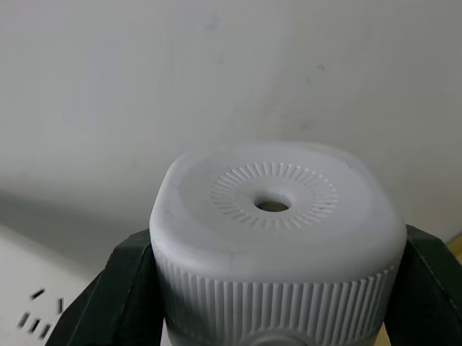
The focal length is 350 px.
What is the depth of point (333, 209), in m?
0.08
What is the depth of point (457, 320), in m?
0.06
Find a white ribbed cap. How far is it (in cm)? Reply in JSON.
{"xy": [276, 295], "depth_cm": 6.6}
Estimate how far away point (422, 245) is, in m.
0.08
